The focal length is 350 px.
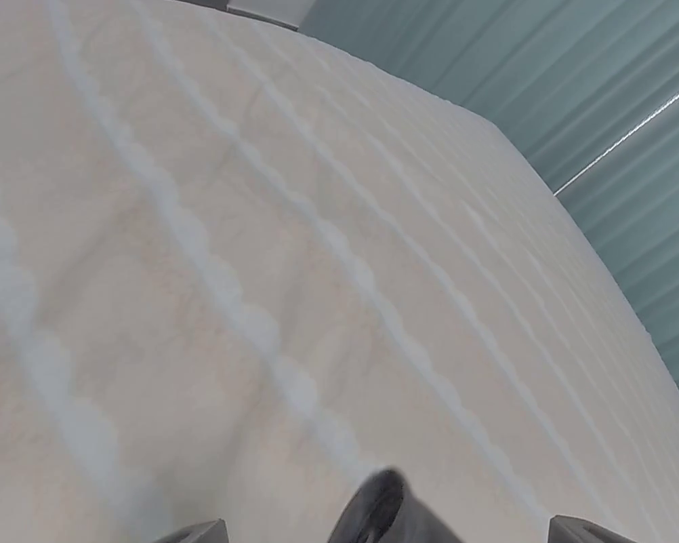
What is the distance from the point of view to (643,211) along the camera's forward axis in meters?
1.090

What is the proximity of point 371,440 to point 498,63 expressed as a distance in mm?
1675

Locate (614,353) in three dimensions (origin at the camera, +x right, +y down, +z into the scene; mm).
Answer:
(451, 114, 460)

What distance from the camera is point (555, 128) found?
1258 mm

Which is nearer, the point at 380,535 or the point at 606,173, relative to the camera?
the point at 380,535

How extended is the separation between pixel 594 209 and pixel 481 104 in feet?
2.143

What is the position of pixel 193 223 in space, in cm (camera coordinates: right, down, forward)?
(-6.9, -2.4, 16.7)

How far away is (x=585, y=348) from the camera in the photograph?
0.377 meters

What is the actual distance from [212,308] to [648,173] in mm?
1574

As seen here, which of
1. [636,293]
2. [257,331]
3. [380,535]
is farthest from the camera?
[636,293]

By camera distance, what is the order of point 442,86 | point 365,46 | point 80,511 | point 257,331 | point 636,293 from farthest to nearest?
1. point 365,46
2. point 442,86
3. point 636,293
4. point 257,331
5. point 80,511

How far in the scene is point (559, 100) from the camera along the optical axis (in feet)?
4.011

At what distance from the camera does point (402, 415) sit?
0.163 metres

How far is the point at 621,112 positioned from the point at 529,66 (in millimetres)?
411

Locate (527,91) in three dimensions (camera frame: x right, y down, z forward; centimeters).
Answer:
(73.7, -78.2, 129.8)

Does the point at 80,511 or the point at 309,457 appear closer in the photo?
the point at 80,511

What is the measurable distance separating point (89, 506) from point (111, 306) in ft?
0.229

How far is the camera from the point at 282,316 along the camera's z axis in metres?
0.161

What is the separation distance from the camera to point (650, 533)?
0.220 m

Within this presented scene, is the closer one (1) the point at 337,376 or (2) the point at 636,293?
(1) the point at 337,376

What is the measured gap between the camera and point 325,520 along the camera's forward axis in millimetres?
111

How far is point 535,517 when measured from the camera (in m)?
0.160

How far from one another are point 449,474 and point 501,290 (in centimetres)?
20.6
